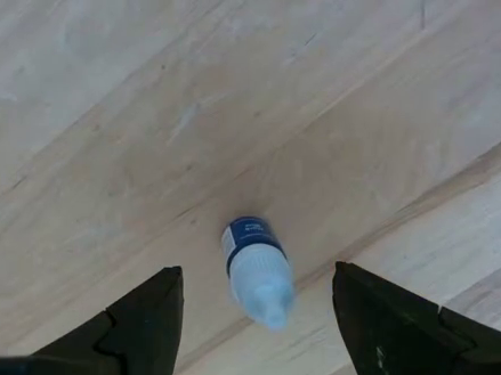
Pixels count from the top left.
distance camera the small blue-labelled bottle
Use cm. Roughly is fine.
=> 10 cm.
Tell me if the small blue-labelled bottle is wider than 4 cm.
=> No.
